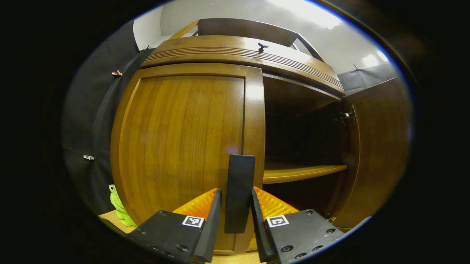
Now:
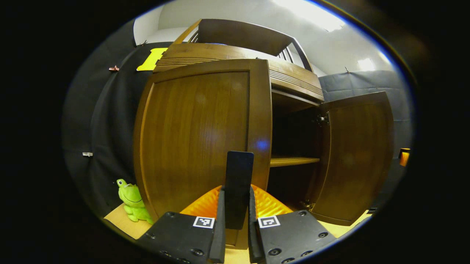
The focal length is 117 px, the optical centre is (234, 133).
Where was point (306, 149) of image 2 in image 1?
[330, 156]
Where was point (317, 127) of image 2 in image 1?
[341, 126]
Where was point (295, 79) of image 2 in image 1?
[310, 68]
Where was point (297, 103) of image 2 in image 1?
[316, 99]
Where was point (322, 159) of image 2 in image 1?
[350, 166]
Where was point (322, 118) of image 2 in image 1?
[347, 114]
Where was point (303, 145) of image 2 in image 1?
[325, 150]
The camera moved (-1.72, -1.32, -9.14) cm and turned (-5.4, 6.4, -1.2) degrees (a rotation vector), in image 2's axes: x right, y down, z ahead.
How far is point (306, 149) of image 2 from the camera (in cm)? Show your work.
Same point in image 1: (330, 156)
Lens distortion: too large to triangulate
Estimated depth ≈ 41.4 cm
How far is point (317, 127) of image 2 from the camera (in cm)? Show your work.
Same point in image 1: (341, 126)
Lens distortion: too large to triangulate
Estimated depth ≈ 36.8 cm
